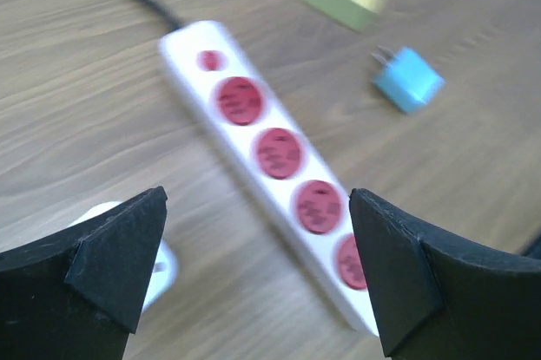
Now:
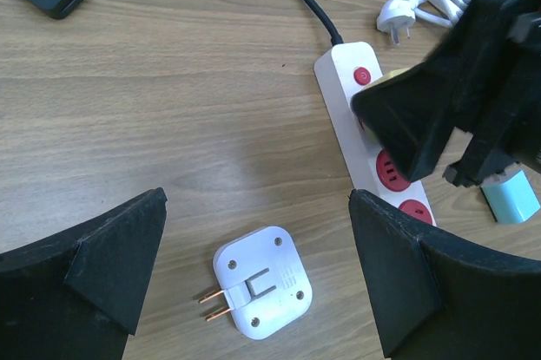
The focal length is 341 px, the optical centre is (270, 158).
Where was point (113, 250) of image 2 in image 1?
on the gripper
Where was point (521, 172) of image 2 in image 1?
[409, 51]
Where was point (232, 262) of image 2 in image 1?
hidden
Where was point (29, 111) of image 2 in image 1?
out of view
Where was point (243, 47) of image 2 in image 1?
[25, 23]
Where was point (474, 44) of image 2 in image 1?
moved
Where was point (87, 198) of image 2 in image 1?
out of view
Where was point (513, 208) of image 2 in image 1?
[408, 91]
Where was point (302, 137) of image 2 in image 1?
[128, 98]
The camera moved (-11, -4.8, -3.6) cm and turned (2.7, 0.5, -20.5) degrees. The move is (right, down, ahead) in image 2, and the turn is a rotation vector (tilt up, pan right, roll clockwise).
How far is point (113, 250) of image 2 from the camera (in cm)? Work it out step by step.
In image 1: it moves with the camera, so can't triangulate
Depth ≈ 10.1 cm
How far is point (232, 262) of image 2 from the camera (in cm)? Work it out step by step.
In image 1: hidden, so can't triangulate
Depth ≈ 22.4 cm
